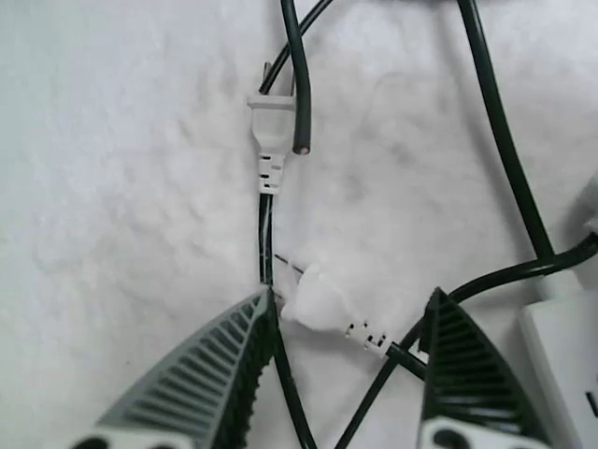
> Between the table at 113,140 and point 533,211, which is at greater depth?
The table at 113,140
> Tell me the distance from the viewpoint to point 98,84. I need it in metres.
Around 0.203 metres
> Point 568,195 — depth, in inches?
Around 5.4 inches
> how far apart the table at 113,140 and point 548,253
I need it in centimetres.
Around 18.4 centimetres
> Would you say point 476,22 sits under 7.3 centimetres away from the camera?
No
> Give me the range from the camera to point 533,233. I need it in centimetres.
Around 13.7 centimetres
